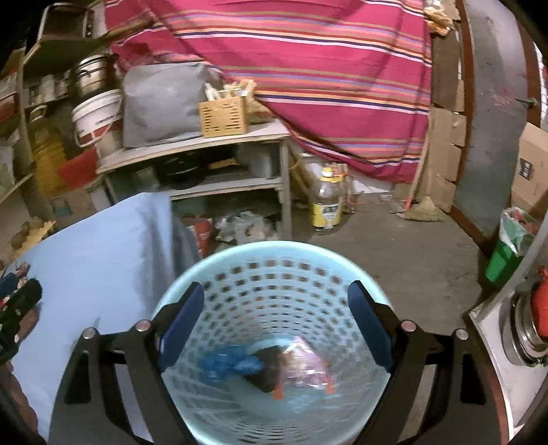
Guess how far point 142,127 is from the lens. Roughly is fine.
71 centimetres.
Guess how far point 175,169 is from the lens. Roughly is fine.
76 centimetres.
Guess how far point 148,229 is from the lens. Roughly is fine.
36 centimetres.
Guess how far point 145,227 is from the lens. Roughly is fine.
36 centimetres.
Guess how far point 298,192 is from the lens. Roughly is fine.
113 centimetres.
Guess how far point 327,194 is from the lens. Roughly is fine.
99 centimetres.
